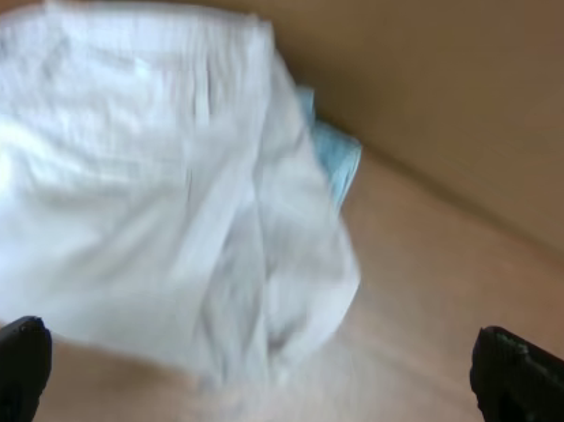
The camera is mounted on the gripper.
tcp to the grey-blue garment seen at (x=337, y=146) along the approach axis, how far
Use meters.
Approx. 0.279 m.

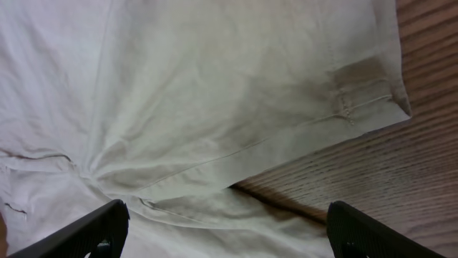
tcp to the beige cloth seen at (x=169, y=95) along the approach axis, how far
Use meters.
Approx. 0.131 m.

